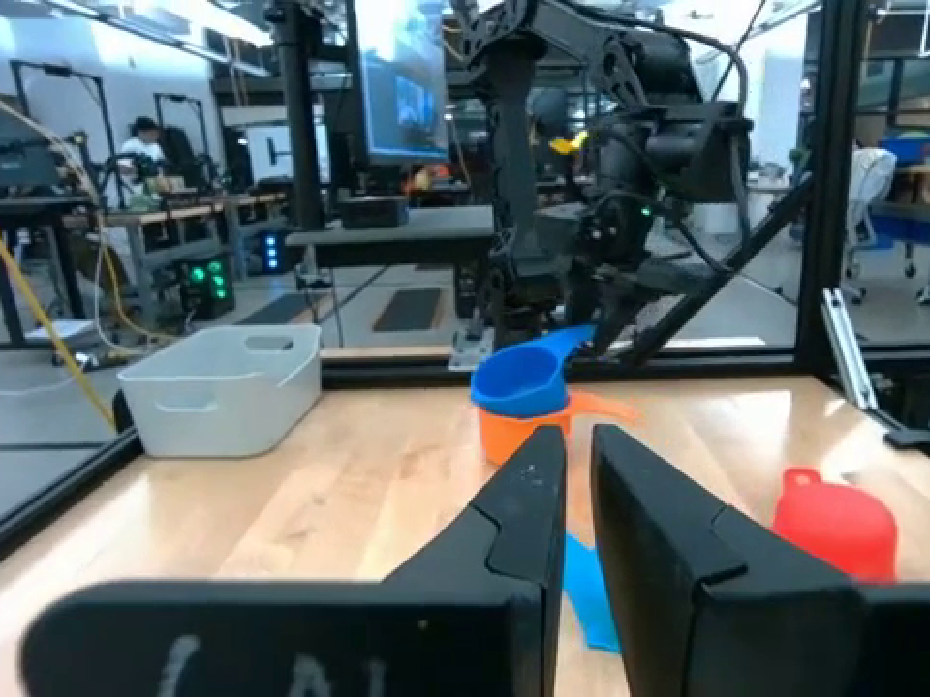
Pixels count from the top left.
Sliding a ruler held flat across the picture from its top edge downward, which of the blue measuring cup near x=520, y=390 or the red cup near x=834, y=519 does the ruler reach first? the blue measuring cup
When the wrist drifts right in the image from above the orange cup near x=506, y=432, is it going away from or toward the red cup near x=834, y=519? toward
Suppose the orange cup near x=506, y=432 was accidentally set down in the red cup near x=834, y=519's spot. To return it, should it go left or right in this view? left
